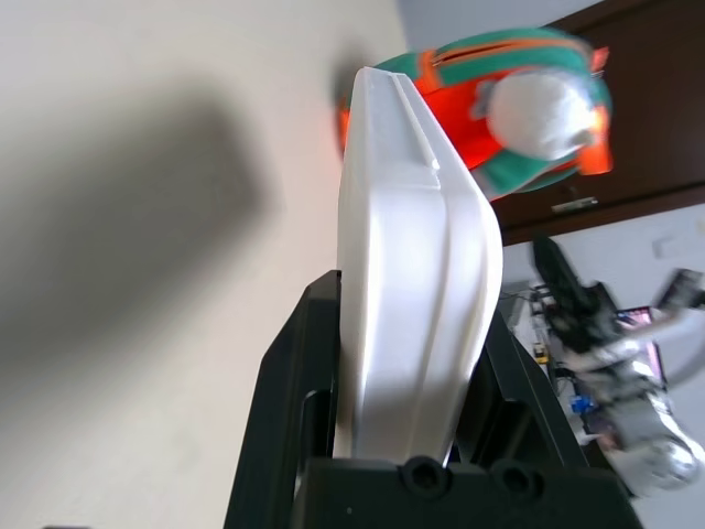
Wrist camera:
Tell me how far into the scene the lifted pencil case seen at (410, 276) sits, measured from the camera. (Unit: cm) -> roughly 7.8 centimetres
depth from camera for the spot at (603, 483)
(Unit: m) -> roughly 0.062 metres
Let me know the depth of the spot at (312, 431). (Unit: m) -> roughly 0.082 metres
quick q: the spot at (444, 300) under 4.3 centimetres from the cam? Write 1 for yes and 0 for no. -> 0
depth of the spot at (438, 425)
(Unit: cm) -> roughly 9.4 centimetres
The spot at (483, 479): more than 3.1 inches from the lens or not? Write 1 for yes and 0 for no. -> 0
